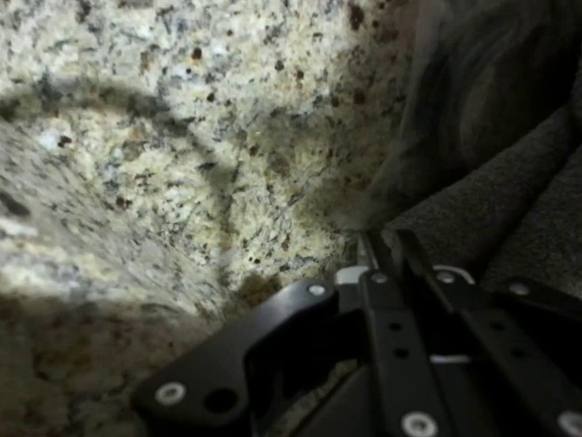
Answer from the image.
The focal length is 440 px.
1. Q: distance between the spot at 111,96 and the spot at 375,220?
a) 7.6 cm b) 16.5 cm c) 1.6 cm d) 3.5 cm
b
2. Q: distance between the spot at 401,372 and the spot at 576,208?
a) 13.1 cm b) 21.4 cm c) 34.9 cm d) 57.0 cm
b
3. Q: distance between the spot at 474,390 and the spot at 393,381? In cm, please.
2.0 cm
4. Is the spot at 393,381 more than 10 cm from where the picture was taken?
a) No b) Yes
a
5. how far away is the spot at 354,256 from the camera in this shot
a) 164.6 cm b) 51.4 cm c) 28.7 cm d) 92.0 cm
c
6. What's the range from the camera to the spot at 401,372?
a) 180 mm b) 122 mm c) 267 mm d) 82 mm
d
